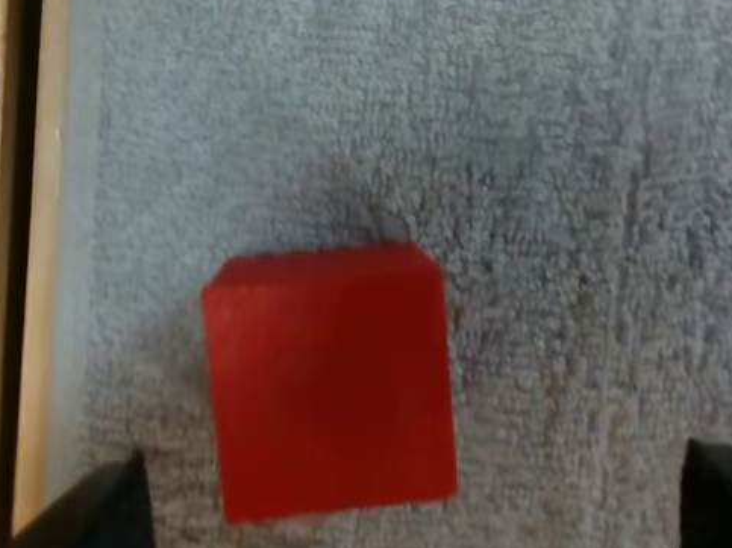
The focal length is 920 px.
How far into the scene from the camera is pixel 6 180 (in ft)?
0.610

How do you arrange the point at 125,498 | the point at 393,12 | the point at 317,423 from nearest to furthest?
the point at 125,498 → the point at 317,423 → the point at 393,12

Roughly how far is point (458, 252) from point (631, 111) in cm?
4.5

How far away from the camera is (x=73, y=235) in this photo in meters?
0.186

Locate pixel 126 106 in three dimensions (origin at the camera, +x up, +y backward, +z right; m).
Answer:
(0.033, -0.183, -0.047)

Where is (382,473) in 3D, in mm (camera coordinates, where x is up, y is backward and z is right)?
(-33, -153, 3)

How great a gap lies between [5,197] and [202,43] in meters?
0.050

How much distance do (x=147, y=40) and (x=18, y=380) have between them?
0.076m

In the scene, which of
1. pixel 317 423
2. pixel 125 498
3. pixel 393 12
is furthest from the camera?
pixel 393 12

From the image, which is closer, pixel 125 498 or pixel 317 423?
pixel 125 498

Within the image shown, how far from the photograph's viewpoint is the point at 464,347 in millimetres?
193

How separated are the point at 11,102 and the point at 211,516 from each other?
0.094 m

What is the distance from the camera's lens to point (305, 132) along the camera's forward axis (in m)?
0.185

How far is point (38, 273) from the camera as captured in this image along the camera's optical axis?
0.189 meters

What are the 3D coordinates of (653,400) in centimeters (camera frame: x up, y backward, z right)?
(-2.7, -19.6, 6.1)

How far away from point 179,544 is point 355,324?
77 millimetres

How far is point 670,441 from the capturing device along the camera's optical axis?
0.647ft

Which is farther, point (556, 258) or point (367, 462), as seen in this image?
point (556, 258)

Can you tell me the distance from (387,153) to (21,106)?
0.074 meters

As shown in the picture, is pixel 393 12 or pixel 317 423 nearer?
pixel 317 423

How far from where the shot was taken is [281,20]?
0.182 metres

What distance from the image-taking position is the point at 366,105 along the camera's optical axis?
0.185m

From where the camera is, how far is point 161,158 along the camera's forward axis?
18.5cm
